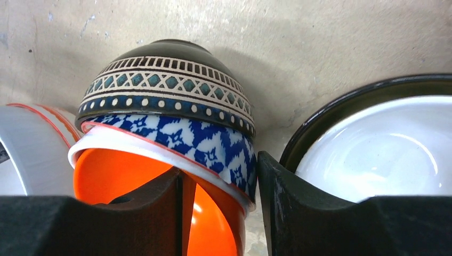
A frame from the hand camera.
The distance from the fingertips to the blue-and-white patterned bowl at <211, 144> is 2 in.
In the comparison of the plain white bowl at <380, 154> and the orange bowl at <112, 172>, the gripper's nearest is the orange bowl.
